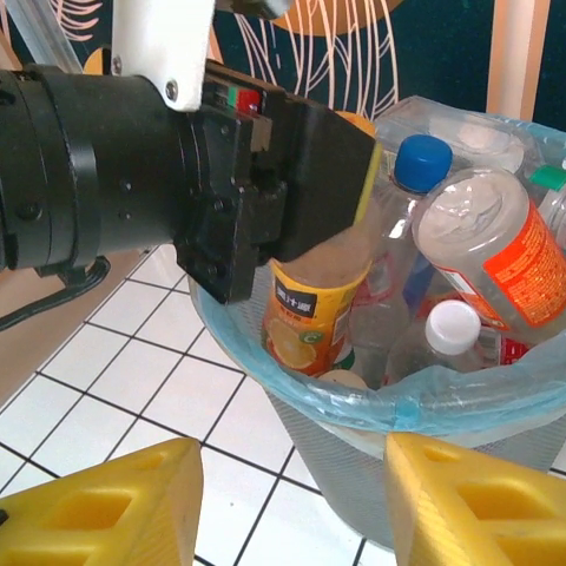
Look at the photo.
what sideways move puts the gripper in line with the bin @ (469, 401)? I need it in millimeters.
73 mm right, more or less.

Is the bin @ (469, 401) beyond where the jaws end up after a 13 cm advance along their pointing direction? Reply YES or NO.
NO

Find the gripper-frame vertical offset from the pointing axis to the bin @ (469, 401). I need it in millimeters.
The TCP, moving up or down in the end effector's frame to center on the bin @ (469, 401), needs to go 51 mm down.

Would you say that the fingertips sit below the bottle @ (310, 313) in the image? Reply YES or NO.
YES.

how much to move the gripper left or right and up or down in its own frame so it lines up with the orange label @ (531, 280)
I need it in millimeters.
The gripper should go 127 mm right and 31 mm down.

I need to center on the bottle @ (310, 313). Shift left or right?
The bottle @ (310, 313)? right.

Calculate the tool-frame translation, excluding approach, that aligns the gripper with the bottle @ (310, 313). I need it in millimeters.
Aligning the claw with the bottle @ (310, 313) in gripper coordinates takes 13 mm right and 45 mm down.

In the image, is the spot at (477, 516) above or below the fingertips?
In the image, the spot at (477, 516) is below the fingertips.

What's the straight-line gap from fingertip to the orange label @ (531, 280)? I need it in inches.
7.8 in, roughly.

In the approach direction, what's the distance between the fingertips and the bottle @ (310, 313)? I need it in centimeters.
About 13.8 cm, forward only.

